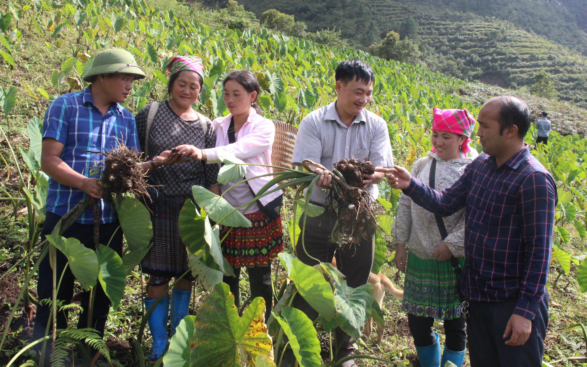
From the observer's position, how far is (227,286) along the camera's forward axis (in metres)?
1.33

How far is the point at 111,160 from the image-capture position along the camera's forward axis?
5.36 feet

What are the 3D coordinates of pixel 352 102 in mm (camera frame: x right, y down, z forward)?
(294, -409, 2008)

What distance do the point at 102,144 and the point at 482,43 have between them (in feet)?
151

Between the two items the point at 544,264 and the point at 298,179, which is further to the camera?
the point at 298,179

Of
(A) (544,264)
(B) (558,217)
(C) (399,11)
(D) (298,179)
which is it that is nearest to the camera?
(A) (544,264)

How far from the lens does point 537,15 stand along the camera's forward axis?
188ft

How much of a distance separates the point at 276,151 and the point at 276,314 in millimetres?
1262

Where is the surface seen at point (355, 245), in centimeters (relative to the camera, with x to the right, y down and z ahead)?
(32, 32, 207)

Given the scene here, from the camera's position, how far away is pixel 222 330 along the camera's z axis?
4.40ft

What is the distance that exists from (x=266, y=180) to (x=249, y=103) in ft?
1.38

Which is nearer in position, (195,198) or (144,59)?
(195,198)

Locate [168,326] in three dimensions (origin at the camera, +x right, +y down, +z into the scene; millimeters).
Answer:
(-733, 838, 2344)

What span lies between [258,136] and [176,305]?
38.3 inches

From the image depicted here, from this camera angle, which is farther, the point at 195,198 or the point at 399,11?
the point at 399,11

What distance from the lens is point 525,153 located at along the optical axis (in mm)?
1611

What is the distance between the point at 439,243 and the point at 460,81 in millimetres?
22706

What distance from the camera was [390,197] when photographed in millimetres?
3334

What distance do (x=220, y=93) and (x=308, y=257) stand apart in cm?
286

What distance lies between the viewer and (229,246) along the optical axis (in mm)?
2105

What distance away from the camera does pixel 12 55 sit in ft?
15.8

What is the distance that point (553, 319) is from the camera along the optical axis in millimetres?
3131

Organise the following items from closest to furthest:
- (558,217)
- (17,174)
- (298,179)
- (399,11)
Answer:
(298,179) → (17,174) → (558,217) → (399,11)
